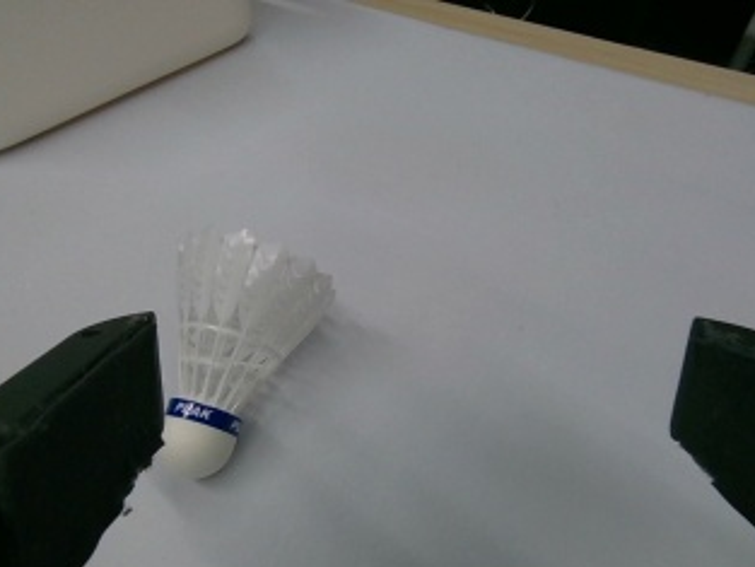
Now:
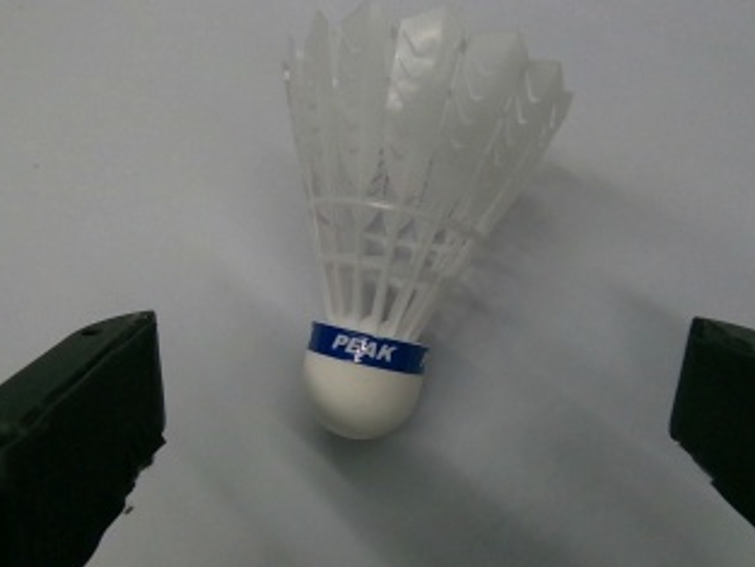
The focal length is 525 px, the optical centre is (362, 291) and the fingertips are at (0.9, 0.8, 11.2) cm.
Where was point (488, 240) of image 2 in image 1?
[287, 359]
